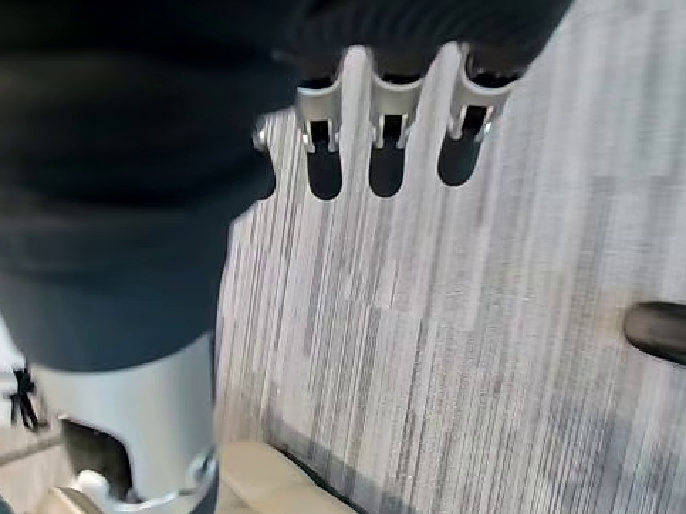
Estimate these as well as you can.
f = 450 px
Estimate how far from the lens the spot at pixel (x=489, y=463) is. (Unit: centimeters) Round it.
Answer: 68
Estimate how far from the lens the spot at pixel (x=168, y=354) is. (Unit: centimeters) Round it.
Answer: 6
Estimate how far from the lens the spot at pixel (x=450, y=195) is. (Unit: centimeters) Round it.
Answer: 78
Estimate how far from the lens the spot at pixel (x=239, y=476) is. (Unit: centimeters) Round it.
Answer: 75
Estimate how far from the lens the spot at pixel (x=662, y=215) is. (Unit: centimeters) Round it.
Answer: 57
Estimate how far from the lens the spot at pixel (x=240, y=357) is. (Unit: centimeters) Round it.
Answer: 119
